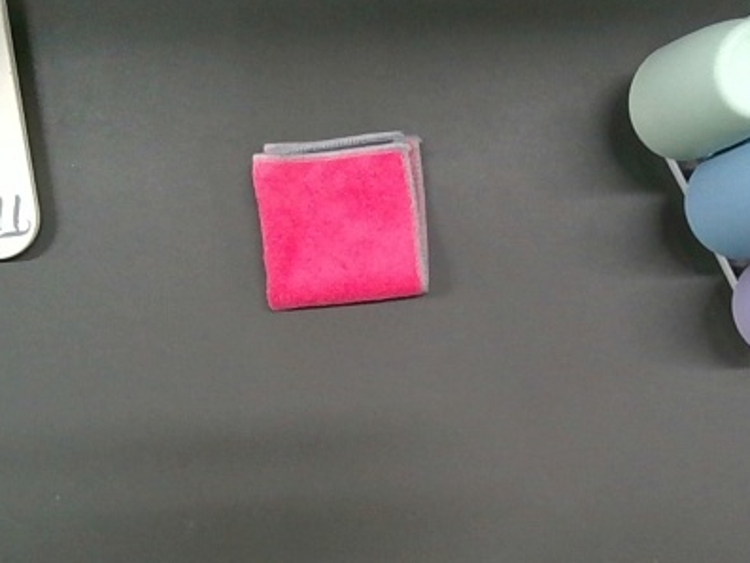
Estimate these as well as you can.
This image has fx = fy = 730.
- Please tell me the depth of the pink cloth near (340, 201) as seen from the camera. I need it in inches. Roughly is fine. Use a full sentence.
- Along the camera's viewing axis, the pink cloth near (340, 201) is 21 inches out.
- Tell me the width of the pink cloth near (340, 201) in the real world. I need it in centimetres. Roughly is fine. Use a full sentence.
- For the pink cloth near (340, 201), the width is 12 centimetres.
